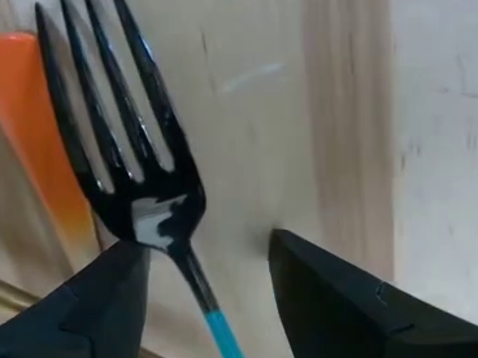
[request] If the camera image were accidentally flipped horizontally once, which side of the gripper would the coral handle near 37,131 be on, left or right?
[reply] right
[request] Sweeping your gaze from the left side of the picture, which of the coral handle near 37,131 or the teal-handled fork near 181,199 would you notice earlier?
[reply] the coral handle
